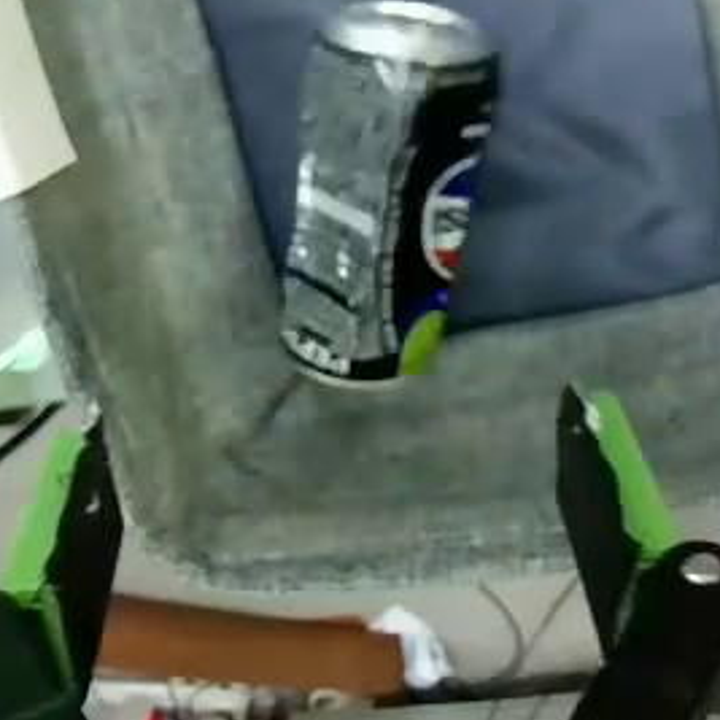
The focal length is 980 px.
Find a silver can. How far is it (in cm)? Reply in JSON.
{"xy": [400, 87], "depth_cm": 27.4}
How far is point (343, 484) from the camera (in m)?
0.308
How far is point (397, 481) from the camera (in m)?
0.303
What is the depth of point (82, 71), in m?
0.301
